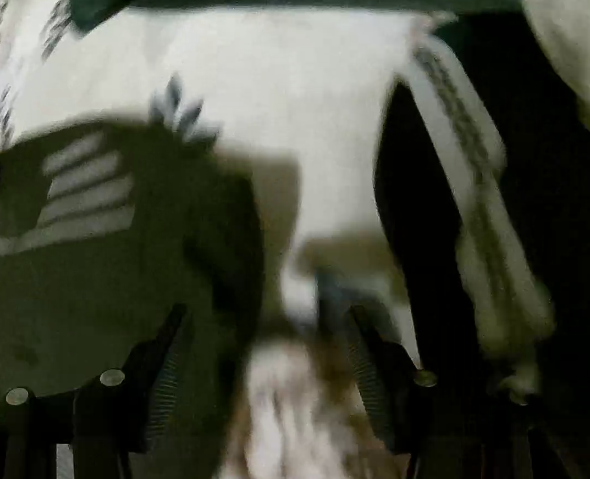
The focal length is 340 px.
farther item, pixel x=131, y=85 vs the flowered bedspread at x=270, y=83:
pixel x=131, y=85
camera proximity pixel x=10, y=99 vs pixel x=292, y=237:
pixel x=292, y=237
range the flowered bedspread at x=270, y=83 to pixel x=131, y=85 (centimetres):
11
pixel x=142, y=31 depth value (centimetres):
19
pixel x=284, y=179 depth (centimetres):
16
